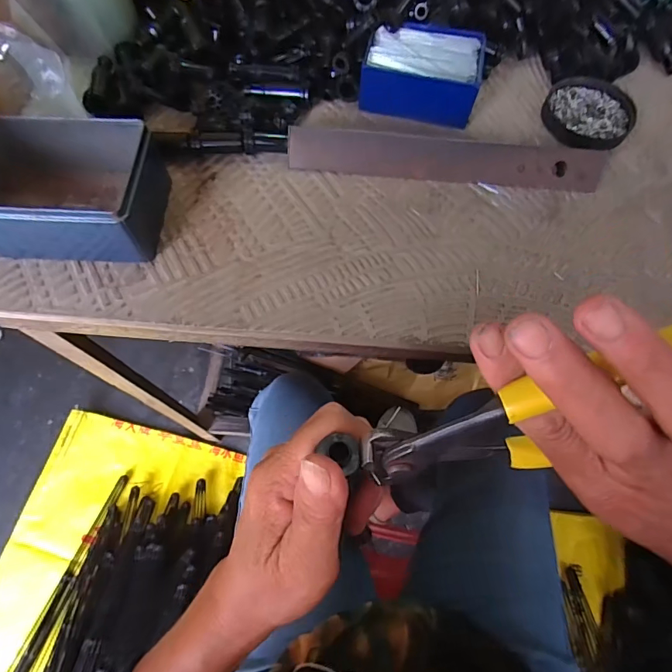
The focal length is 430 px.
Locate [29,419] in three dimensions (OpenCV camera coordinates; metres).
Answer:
(-0.771, 0.210, 1.092)

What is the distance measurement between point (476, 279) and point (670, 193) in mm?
224

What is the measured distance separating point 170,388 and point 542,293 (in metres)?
1.01

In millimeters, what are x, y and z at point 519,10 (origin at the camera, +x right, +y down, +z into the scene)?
(192, -339, 452)

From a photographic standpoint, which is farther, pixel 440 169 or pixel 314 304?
pixel 440 169

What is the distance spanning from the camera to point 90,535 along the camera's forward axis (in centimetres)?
98.4

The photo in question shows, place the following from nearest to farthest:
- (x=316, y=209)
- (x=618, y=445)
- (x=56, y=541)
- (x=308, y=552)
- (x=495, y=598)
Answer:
(x=618, y=445) < (x=308, y=552) < (x=316, y=209) < (x=495, y=598) < (x=56, y=541)

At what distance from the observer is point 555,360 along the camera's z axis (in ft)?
0.42

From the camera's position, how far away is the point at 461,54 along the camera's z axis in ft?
1.36

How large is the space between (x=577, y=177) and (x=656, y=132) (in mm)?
117

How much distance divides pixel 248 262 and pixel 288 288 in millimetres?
42

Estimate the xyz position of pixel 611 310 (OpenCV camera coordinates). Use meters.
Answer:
(0.077, -0.007, 0.121)

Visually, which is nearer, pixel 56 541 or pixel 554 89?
pixel 554 89

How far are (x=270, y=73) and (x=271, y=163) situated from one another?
101mm

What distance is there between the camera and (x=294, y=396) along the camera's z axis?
547 mm

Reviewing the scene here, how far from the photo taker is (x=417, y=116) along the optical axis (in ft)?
1.41

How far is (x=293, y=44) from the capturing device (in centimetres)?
43.6

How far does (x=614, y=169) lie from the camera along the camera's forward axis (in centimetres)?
41.8

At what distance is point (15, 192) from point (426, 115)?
0.39 m

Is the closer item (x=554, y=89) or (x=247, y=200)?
(x=247, y=200)

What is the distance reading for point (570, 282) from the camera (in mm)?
367

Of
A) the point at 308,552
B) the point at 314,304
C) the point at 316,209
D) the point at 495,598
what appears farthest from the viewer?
the point at 495,598

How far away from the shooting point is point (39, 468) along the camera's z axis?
104.2 cm
